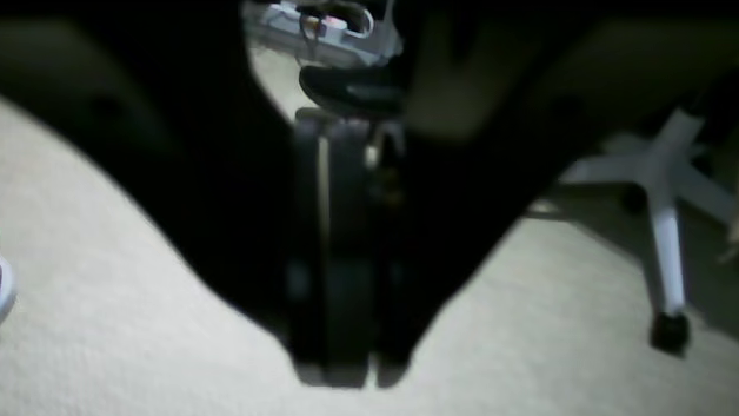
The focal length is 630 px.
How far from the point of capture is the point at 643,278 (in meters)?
1.318

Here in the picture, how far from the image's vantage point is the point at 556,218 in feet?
4.644

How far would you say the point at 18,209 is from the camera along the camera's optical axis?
101.6 cm

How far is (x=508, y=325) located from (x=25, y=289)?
0.780 meters

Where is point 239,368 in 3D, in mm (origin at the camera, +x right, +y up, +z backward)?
(-186, -229, -873)

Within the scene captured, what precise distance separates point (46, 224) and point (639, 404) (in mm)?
1009

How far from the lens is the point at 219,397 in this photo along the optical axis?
825 millimetres

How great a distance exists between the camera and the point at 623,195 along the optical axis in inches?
61.71

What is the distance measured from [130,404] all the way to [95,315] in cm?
16.6

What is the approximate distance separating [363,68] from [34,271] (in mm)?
878

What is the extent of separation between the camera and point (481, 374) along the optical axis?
988 millimetres

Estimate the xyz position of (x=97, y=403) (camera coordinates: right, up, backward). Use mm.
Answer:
(-351, -251, -770)

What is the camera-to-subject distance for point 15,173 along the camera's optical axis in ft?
3.553

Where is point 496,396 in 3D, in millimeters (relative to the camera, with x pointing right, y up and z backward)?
(197, -292, -959)

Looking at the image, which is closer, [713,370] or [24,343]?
[24,343]

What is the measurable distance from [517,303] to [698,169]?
21.29 inches

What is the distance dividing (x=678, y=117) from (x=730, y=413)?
580mm

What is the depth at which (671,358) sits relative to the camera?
3.732ft

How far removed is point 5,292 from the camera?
86.3 cm
